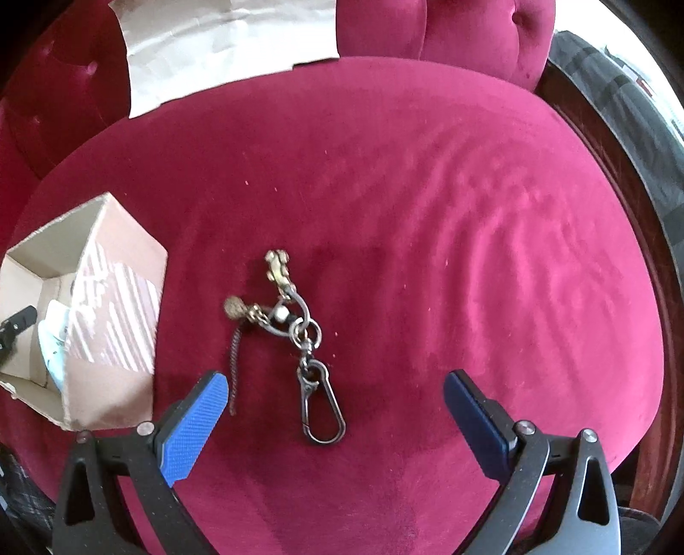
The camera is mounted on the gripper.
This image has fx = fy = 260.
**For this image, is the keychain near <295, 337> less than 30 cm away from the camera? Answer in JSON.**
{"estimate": true}

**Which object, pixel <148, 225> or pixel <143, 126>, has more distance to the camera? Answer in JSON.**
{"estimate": "pixel <143, 126>"}

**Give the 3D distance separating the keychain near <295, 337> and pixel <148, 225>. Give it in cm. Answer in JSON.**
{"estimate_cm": 14.9}

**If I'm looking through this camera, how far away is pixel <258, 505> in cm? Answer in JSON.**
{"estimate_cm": 10.7}

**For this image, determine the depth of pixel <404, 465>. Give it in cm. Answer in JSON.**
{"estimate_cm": 11.6}

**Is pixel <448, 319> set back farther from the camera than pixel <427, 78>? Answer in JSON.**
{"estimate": false}

